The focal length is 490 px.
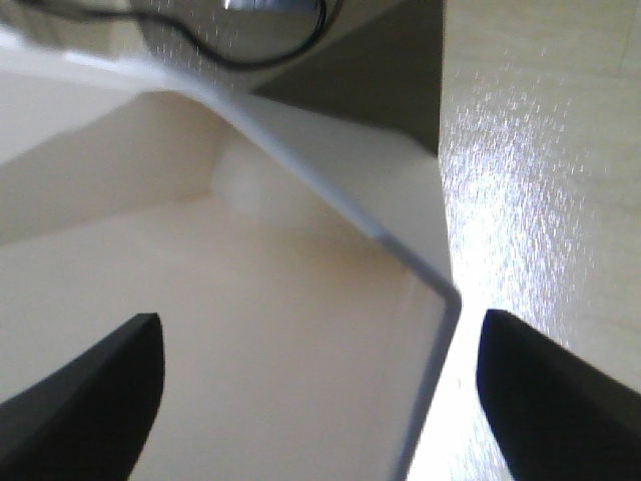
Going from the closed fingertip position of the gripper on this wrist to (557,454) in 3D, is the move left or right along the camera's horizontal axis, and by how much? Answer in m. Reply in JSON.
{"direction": "right", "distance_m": 0.041}

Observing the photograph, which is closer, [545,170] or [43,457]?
[43,457]

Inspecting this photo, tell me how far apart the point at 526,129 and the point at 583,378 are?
1.752ft

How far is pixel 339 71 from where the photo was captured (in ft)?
2.058

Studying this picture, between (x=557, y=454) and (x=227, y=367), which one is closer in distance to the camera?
(x=557, y=454)

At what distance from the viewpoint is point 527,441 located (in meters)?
0.098

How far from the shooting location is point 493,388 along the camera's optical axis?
113 mm

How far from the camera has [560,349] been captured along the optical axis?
9.7 cm

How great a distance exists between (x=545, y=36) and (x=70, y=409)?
0.609m

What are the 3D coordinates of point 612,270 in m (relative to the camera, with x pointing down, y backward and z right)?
(0.050, -0.540, 0.313)

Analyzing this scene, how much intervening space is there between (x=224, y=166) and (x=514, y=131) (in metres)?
0.360

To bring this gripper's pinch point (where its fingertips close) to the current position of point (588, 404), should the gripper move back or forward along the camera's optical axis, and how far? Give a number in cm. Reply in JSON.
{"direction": "back", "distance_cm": 4.1}

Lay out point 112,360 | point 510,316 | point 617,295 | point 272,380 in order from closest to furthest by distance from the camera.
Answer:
1. point 112,360
2. point 510,316
3. point 272,380
4. point 617,295

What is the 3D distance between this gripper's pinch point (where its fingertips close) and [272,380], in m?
0.198

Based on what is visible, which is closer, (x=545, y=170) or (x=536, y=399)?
(x=536, y=399)

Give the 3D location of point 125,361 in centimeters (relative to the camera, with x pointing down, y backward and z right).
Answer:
(2.7, -9.8, -3.8)

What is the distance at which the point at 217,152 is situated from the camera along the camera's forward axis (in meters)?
0.654

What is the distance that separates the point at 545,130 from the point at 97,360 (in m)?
0.569

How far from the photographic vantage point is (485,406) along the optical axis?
118mm

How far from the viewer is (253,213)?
626 mm

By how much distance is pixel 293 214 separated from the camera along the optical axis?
62.0 centimetres

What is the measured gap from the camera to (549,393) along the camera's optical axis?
0.090 meters

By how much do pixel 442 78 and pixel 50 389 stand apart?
588 millimetres

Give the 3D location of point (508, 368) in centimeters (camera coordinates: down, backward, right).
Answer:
(3.0, -10.5, 3.9)

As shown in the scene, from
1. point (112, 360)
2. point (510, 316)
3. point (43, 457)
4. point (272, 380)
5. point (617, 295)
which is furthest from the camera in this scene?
point (617, 295)

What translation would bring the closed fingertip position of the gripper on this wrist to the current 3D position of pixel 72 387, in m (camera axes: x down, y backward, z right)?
(-0.003, 0.037, -0.041)

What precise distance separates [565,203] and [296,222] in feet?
1.007
